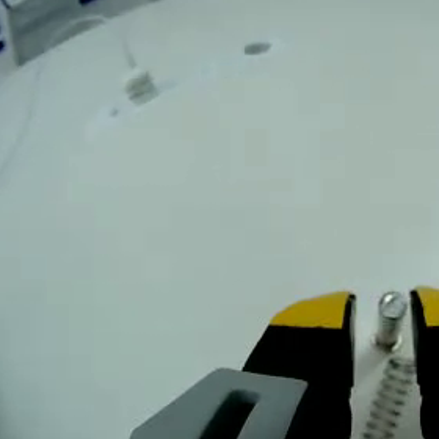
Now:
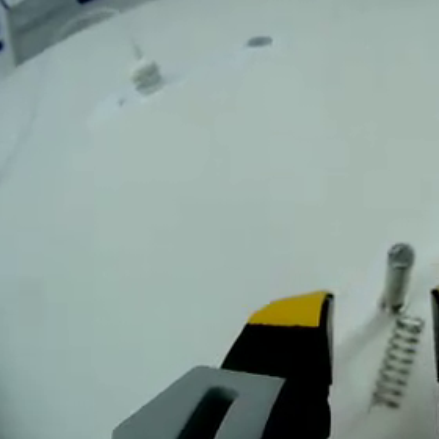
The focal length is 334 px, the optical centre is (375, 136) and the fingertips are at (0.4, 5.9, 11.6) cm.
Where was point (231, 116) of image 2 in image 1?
[225, 129]
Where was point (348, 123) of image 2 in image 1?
[347, 139]
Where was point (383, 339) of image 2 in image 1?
[377, 378]
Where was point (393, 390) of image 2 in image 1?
[385, 432]
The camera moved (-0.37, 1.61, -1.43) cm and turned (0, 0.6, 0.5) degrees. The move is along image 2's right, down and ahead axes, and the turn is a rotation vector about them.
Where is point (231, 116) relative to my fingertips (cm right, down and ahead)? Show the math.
In image 1: (225, 129)
Lens distortion: too large to triangulate
Depth ~ 30.1 cm
Right of the camera ~ -13.9 cm
Down from the camera ~ -1.9 cm
Offset = (right, down, depth) - fingertips = (-13.9, -1.9, 30.1) - (0.4, 5.9, 11.6) = (-14.3, -7.8, 18.5) cm
Between the fingers? no
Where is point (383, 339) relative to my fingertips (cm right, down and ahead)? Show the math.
In image 1: (377, 378)
Lens distortion: too large to triangulate
Depth ~ 15.4 cm
Right of the camera ~ 0.4 cm
Down from the camera ~ 10.8 cm
Offset = (right, down, depth) - fingertips = (0.4, 10.8, 15.4) - (0.4, 5.9, 11.6) = (0.0, 4.9, 3.8) cm
Between the fingers? no
